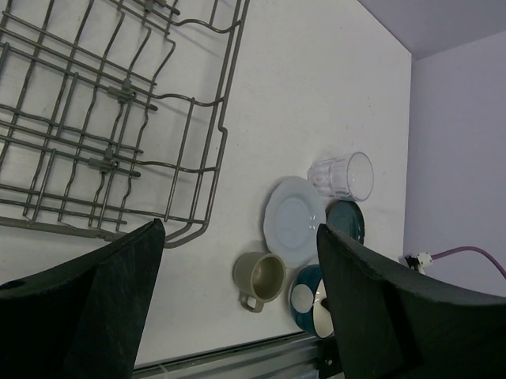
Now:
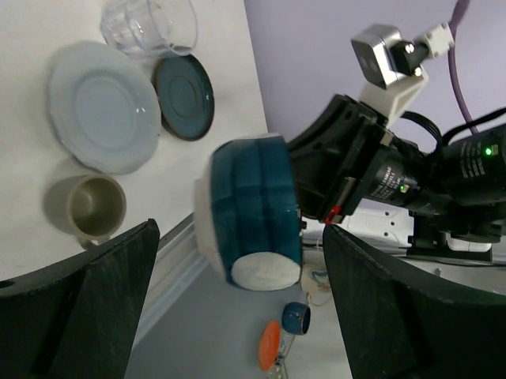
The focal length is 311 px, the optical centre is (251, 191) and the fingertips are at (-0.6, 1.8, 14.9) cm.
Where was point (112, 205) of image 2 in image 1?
[274, 283]
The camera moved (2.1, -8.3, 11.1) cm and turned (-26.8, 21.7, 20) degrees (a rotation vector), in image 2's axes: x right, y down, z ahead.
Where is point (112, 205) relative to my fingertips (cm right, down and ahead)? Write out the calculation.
In image 1: (274, 283)
Lens distortion: small
Corrected for the turn = (274, 283) rotated by (26.8, -21.7, -20) degrees = (159, 144)
Shift in y = 144 - 205 = -61 px
Pixels from centre = 144 - 191 = -47 px
Depth = (focal length * move down - pixels from centre * move ahead) / shift = (311 * (-8.3) - (-47) * 11.1) / (-61) = (-2581.3 - (-521.7)) / (-61) = -2059.6 / (-61) = 33.8 cm
Right of the camera ~ -15.3 cm
Down from the camera ~ 1.6 cm
From the fingertips = (right, down, depth) - fingertips = (-15.3, 1.6, 33.8) - (-0.6, 1.8, 14.9) = (-14.7, -0.2, 18.9) cm
Is that point where the fingertips would close? no
